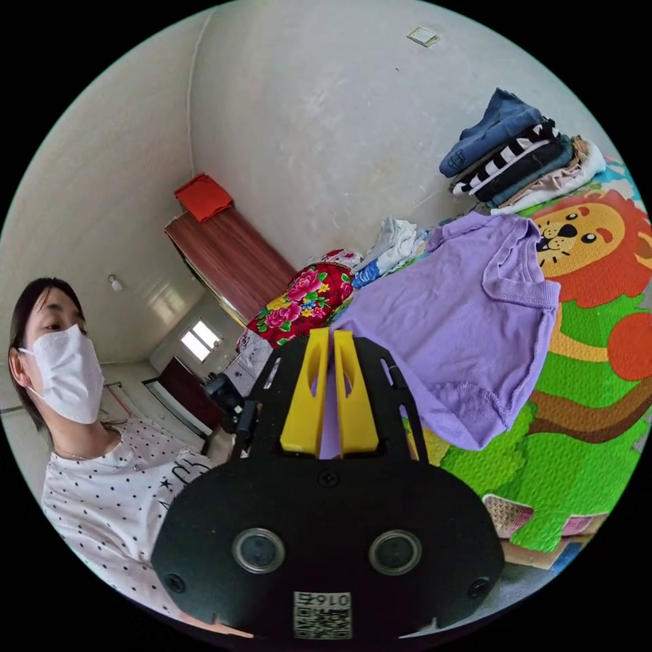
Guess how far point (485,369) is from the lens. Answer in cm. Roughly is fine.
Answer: 18 centimeters
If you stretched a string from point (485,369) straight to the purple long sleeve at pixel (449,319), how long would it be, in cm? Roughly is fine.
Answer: 14 centimeters
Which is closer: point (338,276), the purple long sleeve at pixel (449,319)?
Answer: the purple long sleeve at pixel (449,319)
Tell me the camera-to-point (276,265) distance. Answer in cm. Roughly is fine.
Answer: 194 centimeters
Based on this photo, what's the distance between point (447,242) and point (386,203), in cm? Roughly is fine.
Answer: 69 centimeters
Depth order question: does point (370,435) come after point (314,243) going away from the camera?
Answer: nope
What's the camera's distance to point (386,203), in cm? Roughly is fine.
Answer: 95 centimeters
